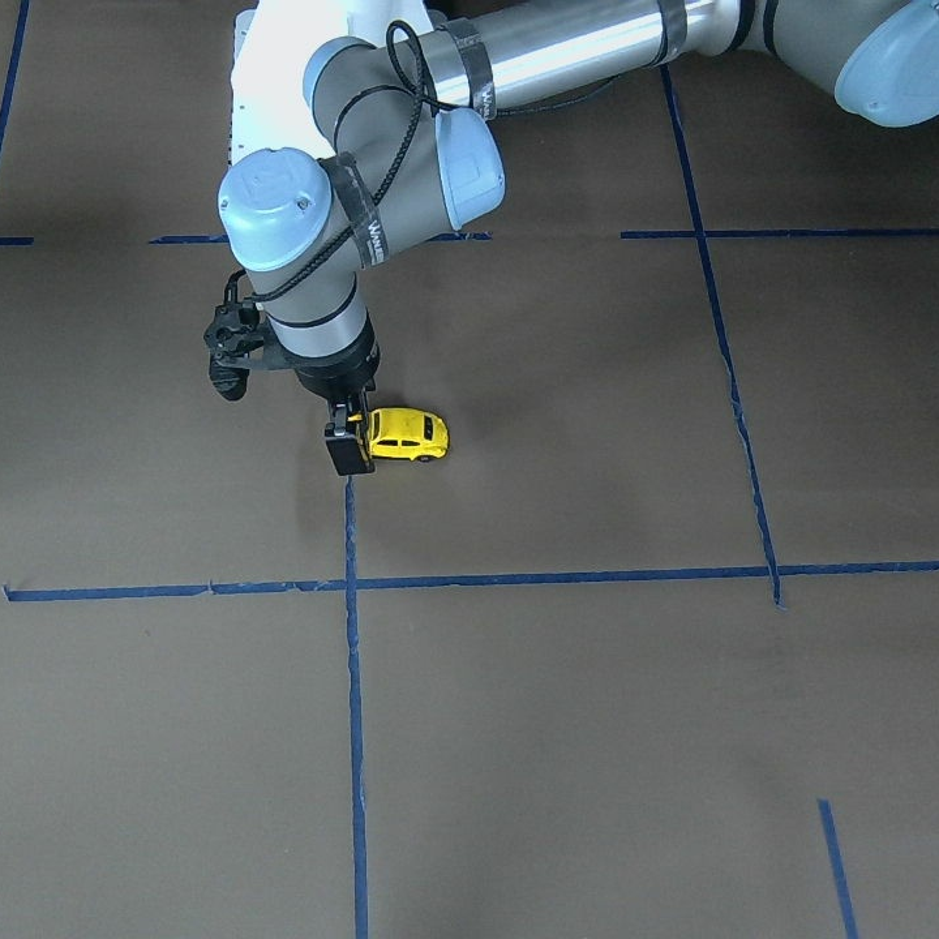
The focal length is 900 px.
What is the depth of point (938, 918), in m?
0.741
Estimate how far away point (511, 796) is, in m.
0.762
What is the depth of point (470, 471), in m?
0.883
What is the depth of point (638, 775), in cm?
77.6
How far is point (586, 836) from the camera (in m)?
0.753
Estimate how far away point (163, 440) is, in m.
0.886
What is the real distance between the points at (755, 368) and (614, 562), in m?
0.280
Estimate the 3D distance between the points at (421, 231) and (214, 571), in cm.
37.8
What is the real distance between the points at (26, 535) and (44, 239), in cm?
33.9
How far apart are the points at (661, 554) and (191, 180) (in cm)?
65.6
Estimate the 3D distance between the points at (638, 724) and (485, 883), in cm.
18.9
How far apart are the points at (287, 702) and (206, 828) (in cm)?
12.0
